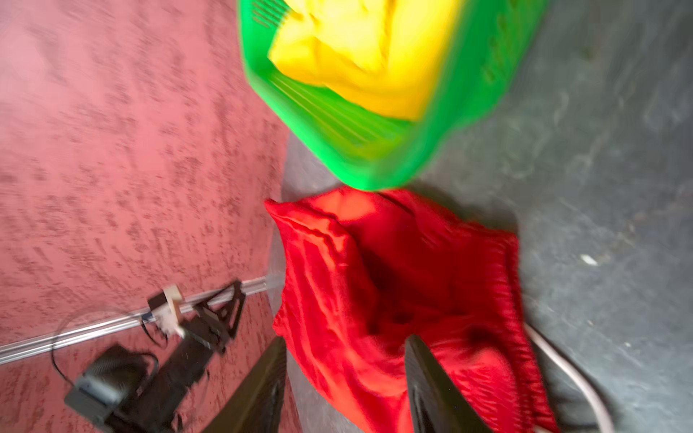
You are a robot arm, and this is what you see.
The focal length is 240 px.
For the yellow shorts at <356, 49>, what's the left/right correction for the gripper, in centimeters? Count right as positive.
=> +1.6
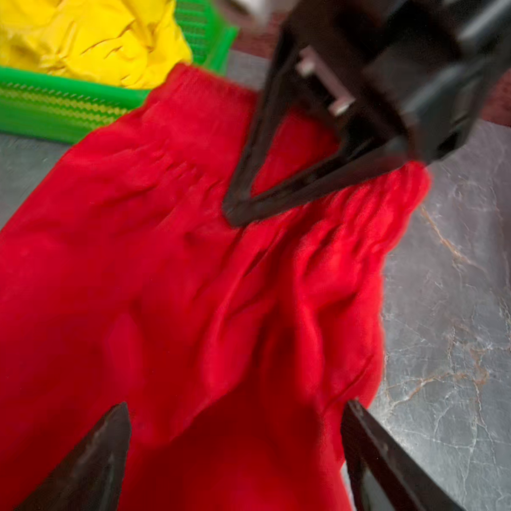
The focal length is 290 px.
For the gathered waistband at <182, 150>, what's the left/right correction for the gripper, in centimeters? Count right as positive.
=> -2.5
